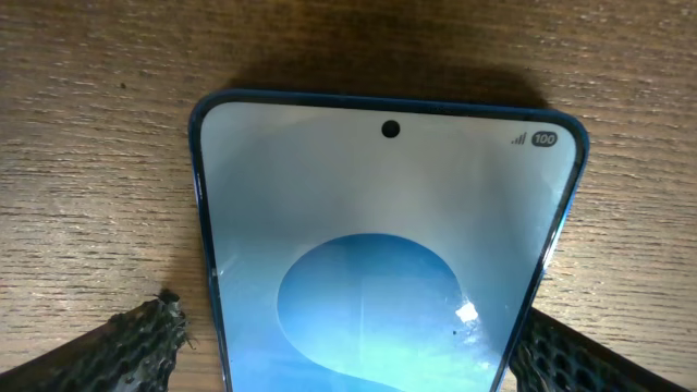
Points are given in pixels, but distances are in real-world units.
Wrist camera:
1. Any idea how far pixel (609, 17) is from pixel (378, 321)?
8.0 centimeters
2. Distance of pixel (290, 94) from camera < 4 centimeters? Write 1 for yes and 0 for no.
0
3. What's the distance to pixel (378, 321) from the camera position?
8.8 centimeters
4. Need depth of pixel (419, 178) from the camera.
7.0 centimeters
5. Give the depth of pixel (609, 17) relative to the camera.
6.6 centimeters
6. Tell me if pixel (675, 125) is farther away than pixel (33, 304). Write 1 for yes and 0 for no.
0
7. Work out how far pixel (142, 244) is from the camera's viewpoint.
8.7 centimeters
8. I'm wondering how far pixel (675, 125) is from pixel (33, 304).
16.4 centimeters
